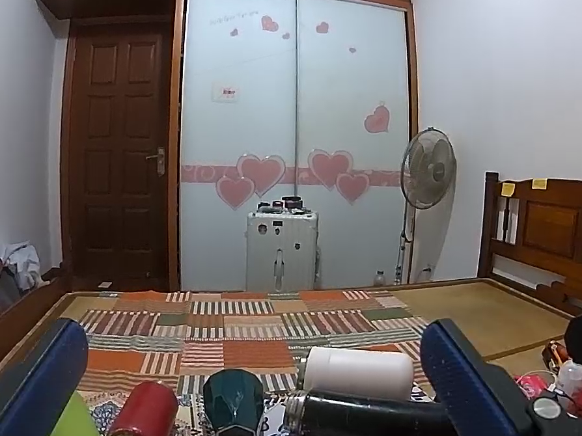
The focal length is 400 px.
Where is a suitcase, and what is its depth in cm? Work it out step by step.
Location: (284, 250)
Endpoints: (247, 250), (317, 250)
Size in the image = 317 − 247 = 70 px
Physical size ≈ 36.2 cm
Distance from the camera = focal length × physical size ÷ size in the image = 400 × 36.2 ÷ 70 = 206.9 cm
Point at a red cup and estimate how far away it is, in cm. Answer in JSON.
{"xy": [142, 426], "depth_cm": 34.6}
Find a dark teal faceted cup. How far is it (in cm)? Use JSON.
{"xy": [233, 410], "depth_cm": 38.5}
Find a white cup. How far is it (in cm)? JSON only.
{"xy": [355, 372], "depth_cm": 43.7}
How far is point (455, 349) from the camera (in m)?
0.09
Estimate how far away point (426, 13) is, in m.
2.21
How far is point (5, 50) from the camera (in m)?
1.88
